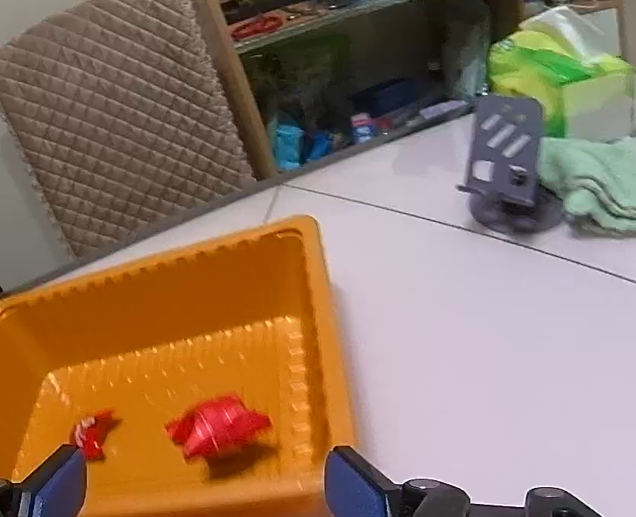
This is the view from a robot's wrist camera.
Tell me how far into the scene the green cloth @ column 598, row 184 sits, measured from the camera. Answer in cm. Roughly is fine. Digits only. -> 41
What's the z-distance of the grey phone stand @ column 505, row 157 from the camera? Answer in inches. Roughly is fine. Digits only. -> 17
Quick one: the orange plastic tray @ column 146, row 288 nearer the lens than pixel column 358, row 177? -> Yes
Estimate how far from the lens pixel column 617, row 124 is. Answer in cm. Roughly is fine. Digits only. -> 49
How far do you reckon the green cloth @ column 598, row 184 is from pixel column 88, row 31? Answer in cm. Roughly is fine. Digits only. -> 93
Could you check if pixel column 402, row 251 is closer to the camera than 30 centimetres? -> No
